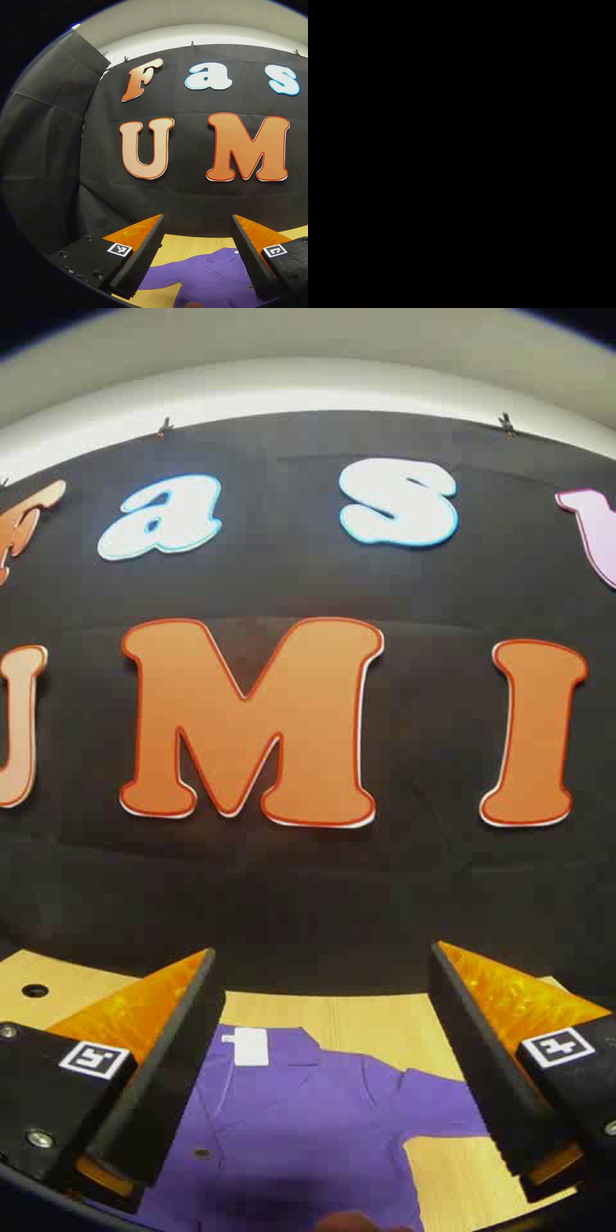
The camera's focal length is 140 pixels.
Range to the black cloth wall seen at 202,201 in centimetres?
58.3

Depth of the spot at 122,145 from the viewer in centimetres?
76.4

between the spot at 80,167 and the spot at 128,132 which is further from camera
spot at 80,167

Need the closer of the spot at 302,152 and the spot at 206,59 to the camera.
spot at 302,152

